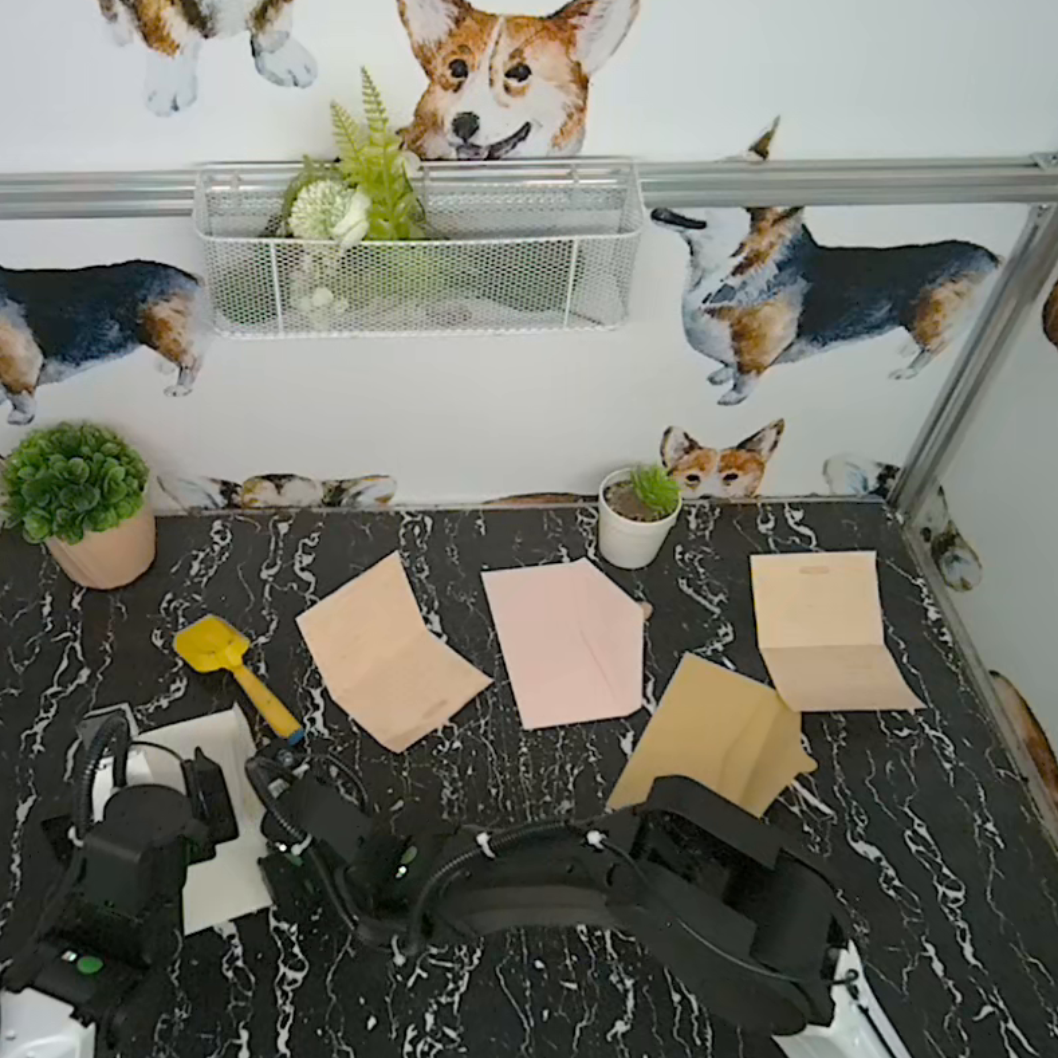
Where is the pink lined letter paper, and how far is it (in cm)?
(368, 640), 106.6 cm
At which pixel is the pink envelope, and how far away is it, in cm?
(571, 644), 110.8 cm
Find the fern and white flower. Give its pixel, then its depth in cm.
(361, 195), 83.2 cm
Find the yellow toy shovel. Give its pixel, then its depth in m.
(212, 644), 1.085 m
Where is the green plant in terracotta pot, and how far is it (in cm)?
(77, 491), 103.8 cm
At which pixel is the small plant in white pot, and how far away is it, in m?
(638, 504), 1.124 m
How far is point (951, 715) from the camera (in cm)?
105.3
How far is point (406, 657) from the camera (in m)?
1.106
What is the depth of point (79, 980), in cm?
61.4
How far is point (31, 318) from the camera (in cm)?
106.8
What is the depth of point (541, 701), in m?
1.058
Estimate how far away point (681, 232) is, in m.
1.011
